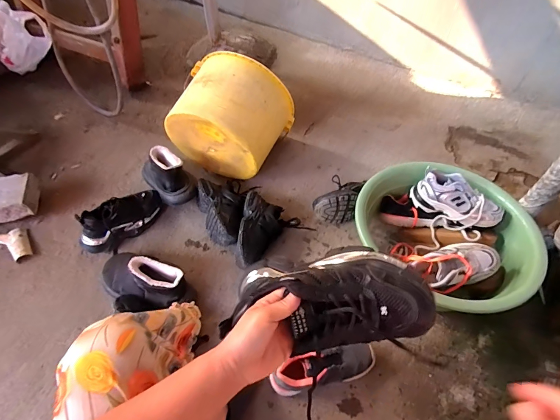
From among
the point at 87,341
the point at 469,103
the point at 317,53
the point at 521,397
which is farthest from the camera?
the point at 317,53

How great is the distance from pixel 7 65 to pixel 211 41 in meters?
0.887

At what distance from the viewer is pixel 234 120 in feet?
3.108

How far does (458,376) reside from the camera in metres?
0.768

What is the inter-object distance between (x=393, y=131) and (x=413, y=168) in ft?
1.504

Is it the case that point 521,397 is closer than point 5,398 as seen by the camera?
Yes

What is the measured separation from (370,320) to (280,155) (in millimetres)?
931

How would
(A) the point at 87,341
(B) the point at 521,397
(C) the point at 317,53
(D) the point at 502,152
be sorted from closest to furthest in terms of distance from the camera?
(B) the point at 521,397, (A) the point at 87,341, (D) the point at 502,152, (C) the point at 317,53

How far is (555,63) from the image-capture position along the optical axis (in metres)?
1.232

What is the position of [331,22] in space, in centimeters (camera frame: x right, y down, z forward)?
(24.5, -87.5, 154.0)

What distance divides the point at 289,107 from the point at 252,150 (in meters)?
0.248

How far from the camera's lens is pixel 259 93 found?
1051 mm

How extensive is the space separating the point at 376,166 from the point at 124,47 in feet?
3.523

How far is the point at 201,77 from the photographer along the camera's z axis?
1.051 meters

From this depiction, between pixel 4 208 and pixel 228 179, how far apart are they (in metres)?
0.651

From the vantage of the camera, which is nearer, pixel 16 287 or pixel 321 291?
pixel 321 291

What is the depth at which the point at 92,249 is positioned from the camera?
95.4cm

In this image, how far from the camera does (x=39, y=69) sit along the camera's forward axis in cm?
154.7

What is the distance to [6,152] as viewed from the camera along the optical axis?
3.932ft

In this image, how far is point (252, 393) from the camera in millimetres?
740

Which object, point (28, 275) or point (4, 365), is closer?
point (4, 365)

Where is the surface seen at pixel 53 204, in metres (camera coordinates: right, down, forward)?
(-0.736, -0.019, 1.093)

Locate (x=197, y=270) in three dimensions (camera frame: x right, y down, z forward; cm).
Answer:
(-23.2, 16.9, 93.7)
